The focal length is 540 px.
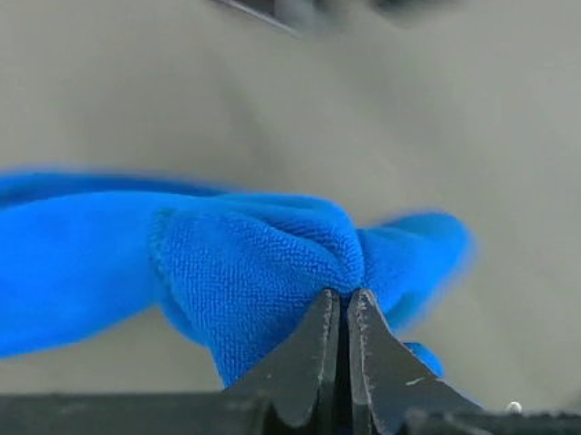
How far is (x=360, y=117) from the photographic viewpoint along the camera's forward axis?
448 mm

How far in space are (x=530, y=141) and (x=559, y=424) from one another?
1.576 feet

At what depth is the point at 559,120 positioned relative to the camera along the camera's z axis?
1.551 feet

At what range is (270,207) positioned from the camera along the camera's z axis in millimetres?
158

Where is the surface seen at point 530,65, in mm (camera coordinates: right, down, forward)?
(225, -143, 488)

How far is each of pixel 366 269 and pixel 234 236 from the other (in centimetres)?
3.9

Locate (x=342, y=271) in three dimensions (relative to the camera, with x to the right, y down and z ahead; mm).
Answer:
(14, 15, 143)

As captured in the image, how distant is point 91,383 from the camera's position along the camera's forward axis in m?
0.360

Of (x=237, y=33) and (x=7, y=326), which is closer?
(x=7, y=326)

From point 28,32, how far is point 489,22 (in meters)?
0.397

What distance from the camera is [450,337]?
1.300 feet

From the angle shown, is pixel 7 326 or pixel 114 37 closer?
pixel 7 326

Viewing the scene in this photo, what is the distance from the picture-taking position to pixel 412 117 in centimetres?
45.4

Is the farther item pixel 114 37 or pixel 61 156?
pixel 114 37

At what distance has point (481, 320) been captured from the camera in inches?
15.88

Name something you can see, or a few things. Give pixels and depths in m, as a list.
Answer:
- blue towel (254,263): 0.151 m

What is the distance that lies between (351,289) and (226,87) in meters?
0.332

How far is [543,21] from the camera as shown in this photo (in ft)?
1.666
